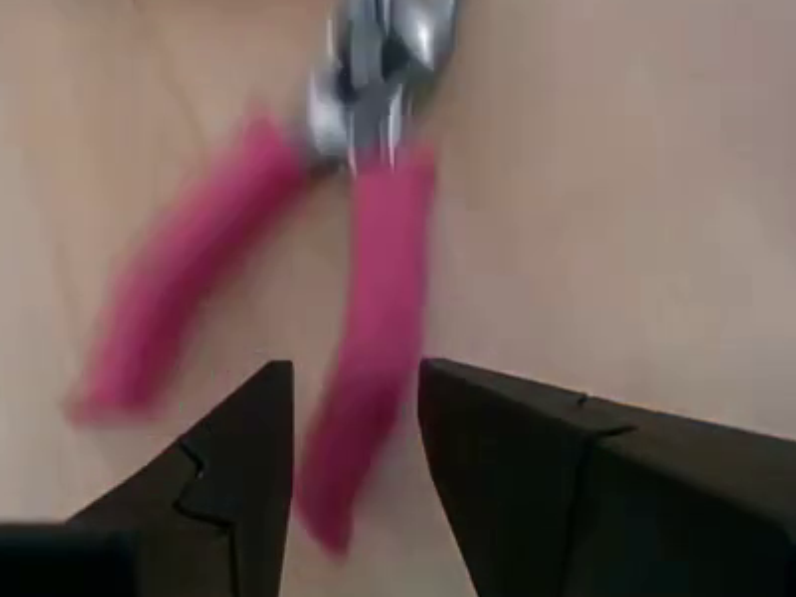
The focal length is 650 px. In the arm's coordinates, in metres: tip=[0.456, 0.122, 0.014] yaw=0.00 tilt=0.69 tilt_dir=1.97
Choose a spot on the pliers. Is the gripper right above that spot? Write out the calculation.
Pliers: pixel (393, 24)
Where the gripper would land: (381, 396)
Error right in the picture ≈ 0.004 m
Error up in the picture ≈ 0.083 m
Picture right, in the arm's axes = (cos(yaw), sin(yaw)) = (cos(0.00), sin(0.00)) = (1.000, 0.000)
Picture up, in the arm's axes = (-sin(yaw), cos(yaw)) = (0.000, 1.000)
Move = error right * picture right + error up * picture up = 0.004 * (1.000, 0.000) + 0.083 * (0.000, 1.000) = (0.004, 0.083) m
New position = tip + move = (0.456, 0.122) + (0.004, 0.083) = (0.460, 0.205) m
Length of the move = sqrt(0.004^2 + 0.083^2) = 0.083 m
Lined up (within 0.02 m)? 0.083 >= 0.02, so no
